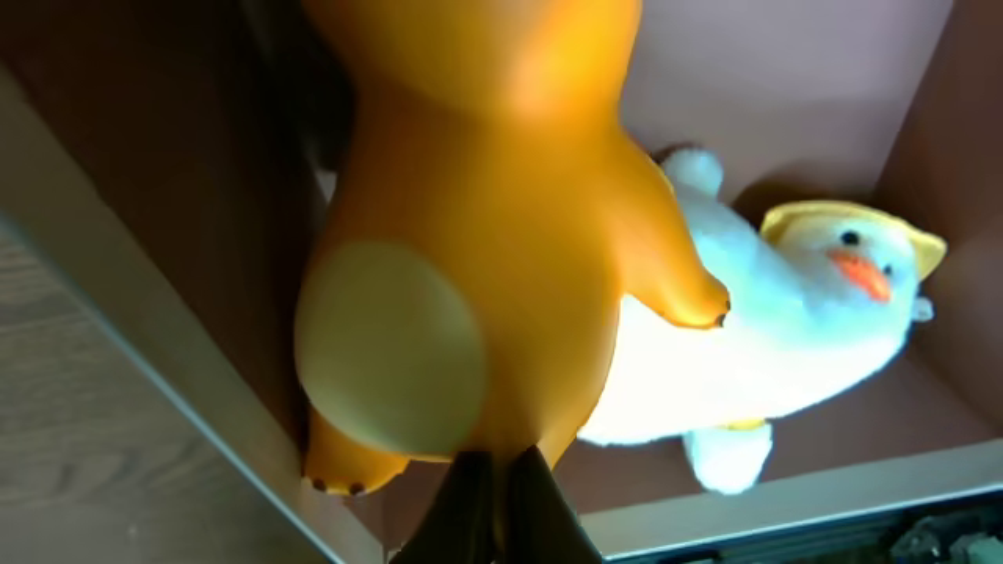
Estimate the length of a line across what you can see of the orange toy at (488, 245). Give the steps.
Physical size ≈ 7.0 cm
Endpoints: (317, 245), (691, 245)
Size in pixels = 691 − 317 = 374 px
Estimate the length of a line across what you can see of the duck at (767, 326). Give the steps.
Physical size ≈ 9.0 cm
Endpoints: (711, 489), (811, 200)
Size in pixels = √((811 − 711)² + (489 − 200)²) = 306 px
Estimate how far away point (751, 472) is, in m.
0.138
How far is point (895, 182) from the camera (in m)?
0.167
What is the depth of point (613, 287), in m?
0.094
